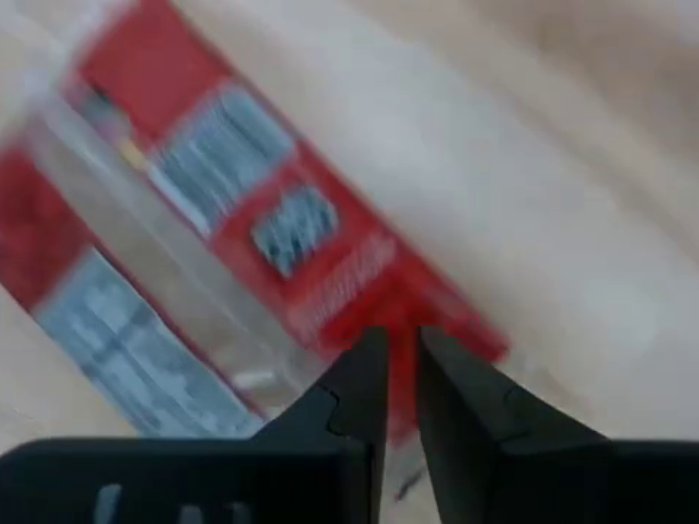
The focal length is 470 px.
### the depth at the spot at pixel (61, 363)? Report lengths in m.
0.16 m.

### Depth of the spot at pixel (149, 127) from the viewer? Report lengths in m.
0.15 m.

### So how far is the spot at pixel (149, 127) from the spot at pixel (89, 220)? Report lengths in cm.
4 cm.

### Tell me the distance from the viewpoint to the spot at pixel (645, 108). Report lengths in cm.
14 cm.

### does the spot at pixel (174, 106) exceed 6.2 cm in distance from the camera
Yes.

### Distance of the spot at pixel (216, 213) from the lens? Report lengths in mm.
146 mm.

